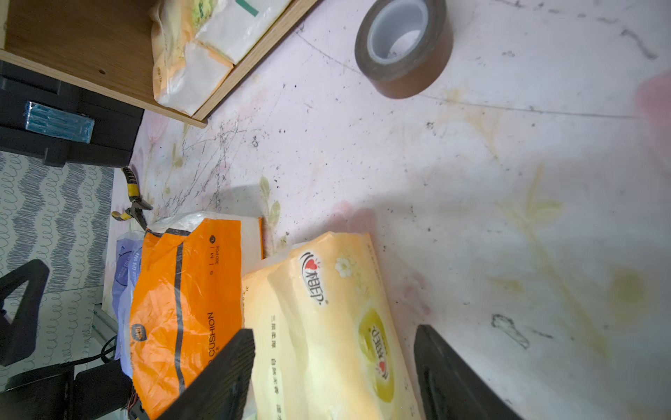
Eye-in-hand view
Which object is closer to the gripper's fingertips, the cream-and-orange plastic-wrapped tissue pack seen at x=329, y=371 or the grey tape roll?
The cream-and-orange plastic-wrapped tissue pack
Which way, left or right, should the grey tape roll be dragged across the image to reach the orange-cream pack seen at x=201, y=250?
Left
Down or up in the picture: which way must the orange-cream pack seen at x=201, y=250 go to end up at the cream-and-orange plastic-wrapped tissue pack seen at x=329, y=371?
Down
Thinking about the orange-cream pack seen at x=201, y=250, would the cream-and-orange plastic-wrapped tissue pack seen at x=329, y=371 need to go farther away from the camera or closer to the camera to end up in the same spot?
Farther
